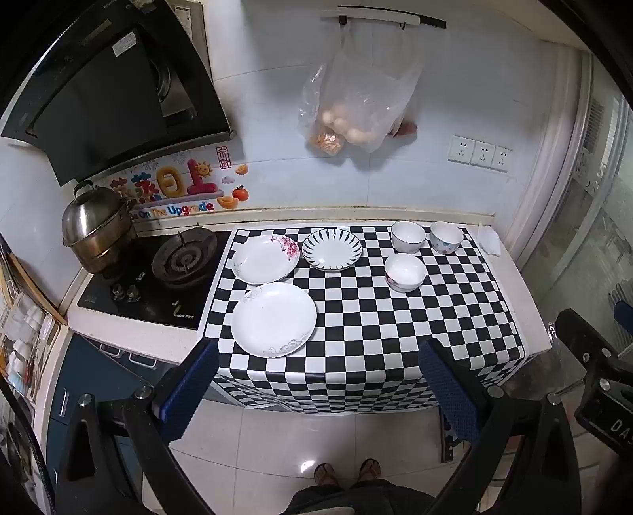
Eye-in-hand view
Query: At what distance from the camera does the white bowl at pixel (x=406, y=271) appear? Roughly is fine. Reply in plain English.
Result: From the viewpoint of this photo, the white bowl at pixel (x=406, y=271) is 0.61 metres away.
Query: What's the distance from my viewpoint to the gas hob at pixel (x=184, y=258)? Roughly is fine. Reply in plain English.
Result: The gas hob at pixel (x=184, y=258) lies at roughly 0.70 metres from the camera.
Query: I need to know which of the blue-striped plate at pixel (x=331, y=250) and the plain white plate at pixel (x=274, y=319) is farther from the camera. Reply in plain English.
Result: Of the blue-striped plate at pixel (x=331, y=250) and the plain white plate at pixel (x=274, y=319), the one with the larger depth is the blue-striped plate.
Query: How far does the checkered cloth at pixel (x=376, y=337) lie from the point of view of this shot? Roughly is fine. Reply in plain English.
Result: The checkered cloth at pixel (x=376, y=337) is at a depth of 0.52 metres.
